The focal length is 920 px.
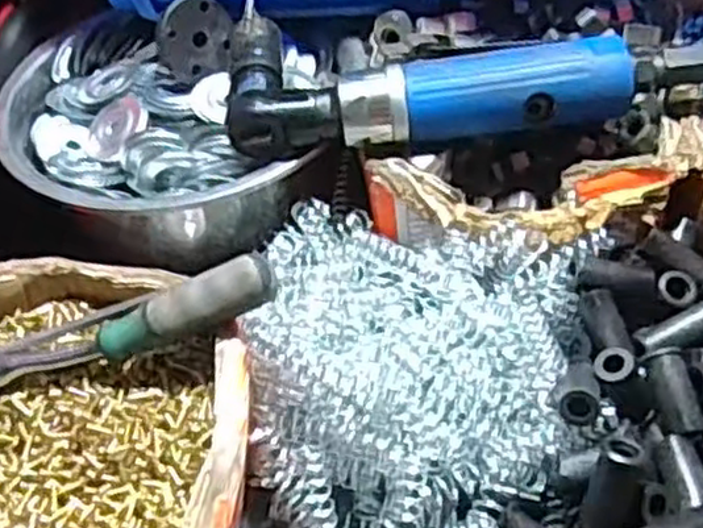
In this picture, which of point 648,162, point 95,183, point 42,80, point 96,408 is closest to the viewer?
point 96,408

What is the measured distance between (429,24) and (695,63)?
0.13 m

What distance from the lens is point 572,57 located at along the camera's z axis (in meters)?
0.40

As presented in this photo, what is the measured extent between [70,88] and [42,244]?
8.9cm

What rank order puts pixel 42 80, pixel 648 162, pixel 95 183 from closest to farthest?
pixel 648 162 → pixel 95 183 → pixel 42 80

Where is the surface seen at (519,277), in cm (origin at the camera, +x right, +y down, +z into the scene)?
(7.1, 0.6, 39.3)

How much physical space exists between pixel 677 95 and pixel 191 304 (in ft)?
0.77

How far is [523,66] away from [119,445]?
0.23m

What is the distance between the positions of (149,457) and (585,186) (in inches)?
8.28

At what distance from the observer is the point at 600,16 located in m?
0.45

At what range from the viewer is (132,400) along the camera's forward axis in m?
0.35

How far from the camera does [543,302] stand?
38.2 centimetres

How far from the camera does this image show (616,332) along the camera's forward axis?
0.36 m

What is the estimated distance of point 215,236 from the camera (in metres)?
0.46

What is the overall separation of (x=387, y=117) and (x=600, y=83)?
93 millimetres

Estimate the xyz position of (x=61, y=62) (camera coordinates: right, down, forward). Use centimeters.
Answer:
(-15.8, -11.0, 49.8)

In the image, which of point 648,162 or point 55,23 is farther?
point 55,23

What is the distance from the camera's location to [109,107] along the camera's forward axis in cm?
47.0

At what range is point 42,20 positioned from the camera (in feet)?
1.74

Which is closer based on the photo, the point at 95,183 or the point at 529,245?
the point at 529,245

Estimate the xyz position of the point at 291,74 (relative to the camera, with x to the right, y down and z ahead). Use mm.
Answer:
(-31, -97, 470)

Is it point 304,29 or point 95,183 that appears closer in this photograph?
point 95,183

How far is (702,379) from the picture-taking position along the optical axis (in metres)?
0.35
